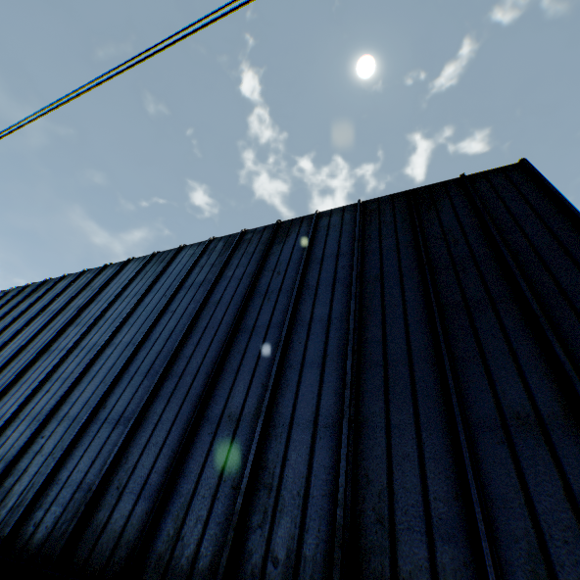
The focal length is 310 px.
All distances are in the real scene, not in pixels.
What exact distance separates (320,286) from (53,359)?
8516 mm

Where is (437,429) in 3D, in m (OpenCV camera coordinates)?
(2.00, 1.89, 4.27)

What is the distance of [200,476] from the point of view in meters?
4.99

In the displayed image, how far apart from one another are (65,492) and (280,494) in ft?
13.9

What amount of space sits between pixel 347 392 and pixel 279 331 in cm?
227

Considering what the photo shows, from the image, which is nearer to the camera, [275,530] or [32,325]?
[275,530]

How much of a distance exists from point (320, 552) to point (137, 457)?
12.1 feet

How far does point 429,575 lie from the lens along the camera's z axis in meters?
3.27

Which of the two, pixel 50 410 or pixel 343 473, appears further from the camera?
pixel 50 410

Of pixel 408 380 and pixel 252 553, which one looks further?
pixel 408 380

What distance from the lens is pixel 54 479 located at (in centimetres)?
601

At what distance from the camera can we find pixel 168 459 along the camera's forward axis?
17.9 ft

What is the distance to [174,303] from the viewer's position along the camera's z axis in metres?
9.46

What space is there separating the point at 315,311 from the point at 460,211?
447 centimetres

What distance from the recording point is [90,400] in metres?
7.42

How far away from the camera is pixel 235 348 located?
6964mm

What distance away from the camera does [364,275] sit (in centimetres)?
724

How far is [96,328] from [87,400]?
325 centimetres

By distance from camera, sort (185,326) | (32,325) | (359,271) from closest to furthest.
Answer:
1. (359,271)
2. (185,326)
3. (32,325)

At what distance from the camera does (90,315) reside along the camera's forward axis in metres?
10.9

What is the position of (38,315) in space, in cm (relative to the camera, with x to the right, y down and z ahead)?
(-1019, 105, 1269)

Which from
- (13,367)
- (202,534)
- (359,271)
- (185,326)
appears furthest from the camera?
(13,367)

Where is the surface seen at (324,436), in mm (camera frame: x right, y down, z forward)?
(532, 2212, 4756)
